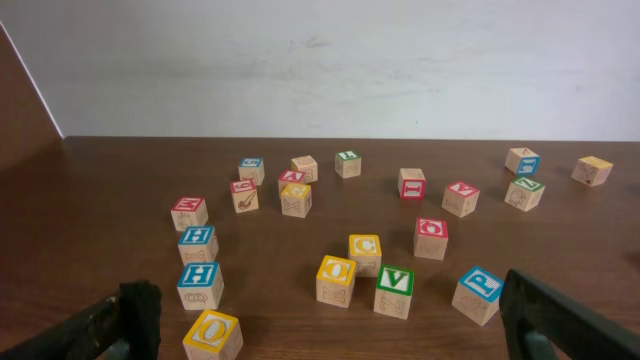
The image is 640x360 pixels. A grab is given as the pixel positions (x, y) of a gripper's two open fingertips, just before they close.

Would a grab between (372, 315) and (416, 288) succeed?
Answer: Yes

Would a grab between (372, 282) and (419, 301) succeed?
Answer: Yes

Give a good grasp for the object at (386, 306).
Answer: [[364, 291], [422, 305]]

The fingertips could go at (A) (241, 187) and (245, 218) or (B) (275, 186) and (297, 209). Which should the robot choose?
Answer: A

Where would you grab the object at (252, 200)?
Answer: [[225, 204], [264, 197]]

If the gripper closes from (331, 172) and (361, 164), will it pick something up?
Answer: Yes

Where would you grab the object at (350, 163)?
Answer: [[331, 171], [363, 166]]

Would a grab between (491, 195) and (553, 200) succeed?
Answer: Yes

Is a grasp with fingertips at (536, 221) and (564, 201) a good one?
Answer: No

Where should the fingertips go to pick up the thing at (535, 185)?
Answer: [[498, 191], [548, 205]]

